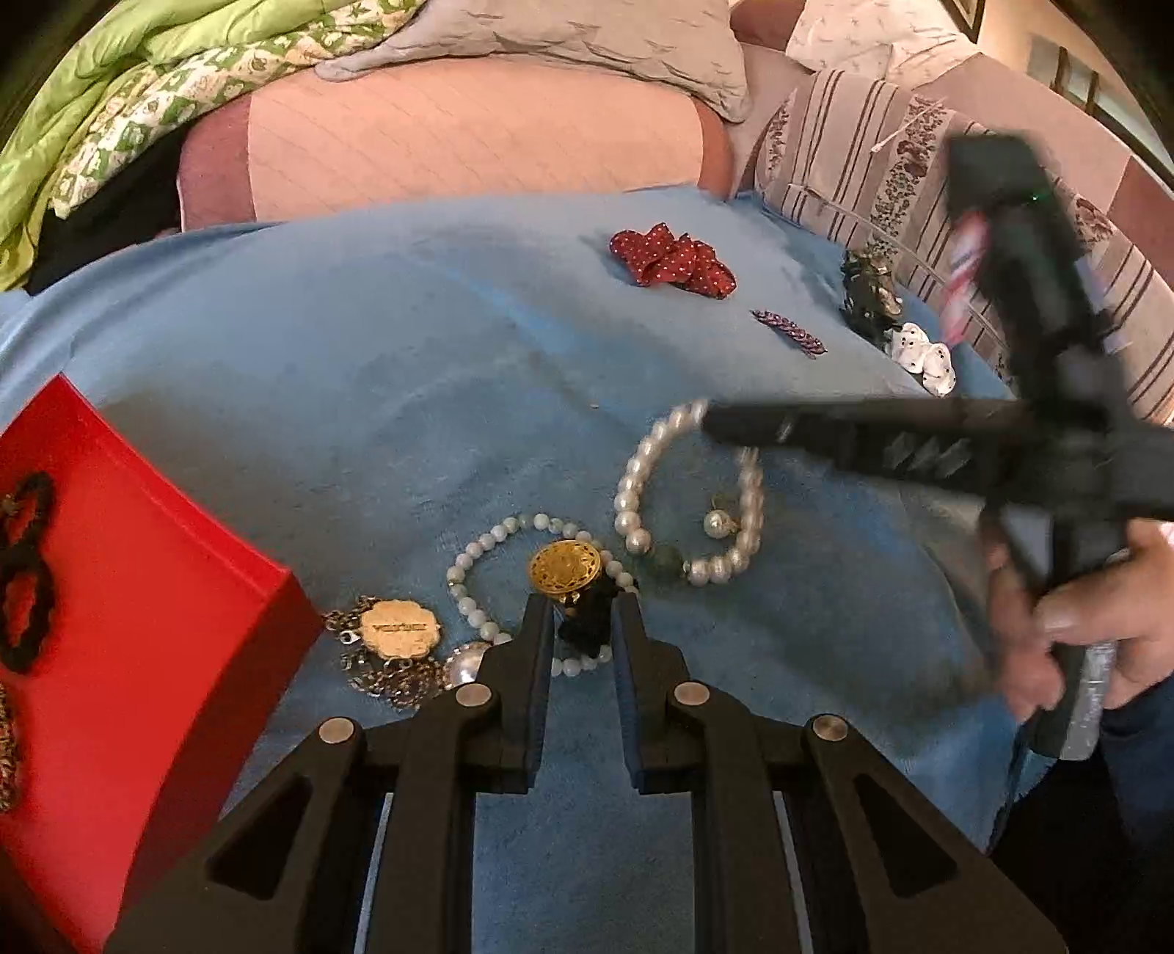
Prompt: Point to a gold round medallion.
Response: (566, 567)

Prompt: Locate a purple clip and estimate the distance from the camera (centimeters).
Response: (791, 330), 31.2 centimetres

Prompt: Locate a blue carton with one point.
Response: no blue carton in this image

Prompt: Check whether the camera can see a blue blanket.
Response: yes

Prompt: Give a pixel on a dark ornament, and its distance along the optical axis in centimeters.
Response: (870, 294), 37.6 centimetres

